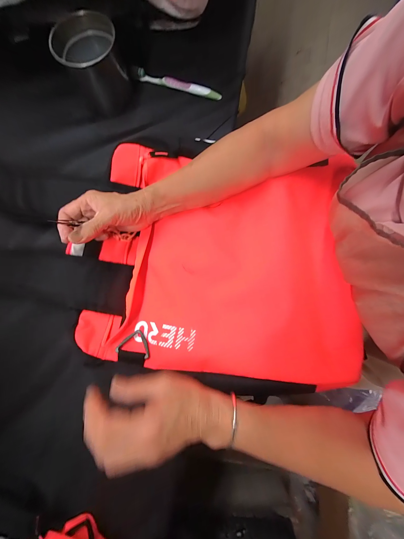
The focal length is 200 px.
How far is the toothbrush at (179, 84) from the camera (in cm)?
40.6
